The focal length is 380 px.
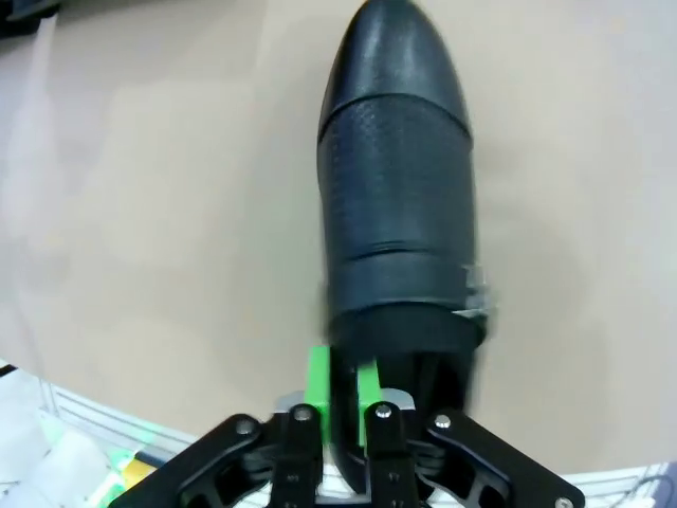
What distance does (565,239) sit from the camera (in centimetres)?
21.7

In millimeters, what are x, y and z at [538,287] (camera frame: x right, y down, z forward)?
(130, 17, 226)

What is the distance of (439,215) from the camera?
0.15 metres

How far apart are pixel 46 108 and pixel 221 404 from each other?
306 mm

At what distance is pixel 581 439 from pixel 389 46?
12.11 inches

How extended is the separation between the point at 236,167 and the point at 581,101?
9.07 inches

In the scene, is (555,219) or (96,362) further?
(96,362)

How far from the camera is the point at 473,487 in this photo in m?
0.09

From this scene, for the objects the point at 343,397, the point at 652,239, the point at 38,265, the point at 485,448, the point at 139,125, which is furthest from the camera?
the point at 38,265

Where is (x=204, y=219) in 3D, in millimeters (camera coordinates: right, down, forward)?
(-91, -28, 252)

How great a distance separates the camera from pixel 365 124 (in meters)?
0.15

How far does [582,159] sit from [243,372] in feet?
0.91

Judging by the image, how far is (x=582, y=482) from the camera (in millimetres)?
388

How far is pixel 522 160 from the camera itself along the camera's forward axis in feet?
0.70

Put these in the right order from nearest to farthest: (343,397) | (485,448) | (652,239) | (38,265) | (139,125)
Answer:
(485,448) < (343,397) < (652,239) < (139,125) < (38,265)

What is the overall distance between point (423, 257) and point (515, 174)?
12.1 centimetres

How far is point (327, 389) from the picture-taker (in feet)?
0.38

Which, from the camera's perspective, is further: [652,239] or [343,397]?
[652,239]

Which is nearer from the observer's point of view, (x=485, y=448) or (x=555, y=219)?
(x=485, y=448)

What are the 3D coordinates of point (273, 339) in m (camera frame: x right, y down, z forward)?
(-0.045, 0.054, 0.261)

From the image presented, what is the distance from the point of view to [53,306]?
29.4 centimetres

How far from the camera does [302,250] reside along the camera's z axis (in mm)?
245

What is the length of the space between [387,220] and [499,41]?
158 mm
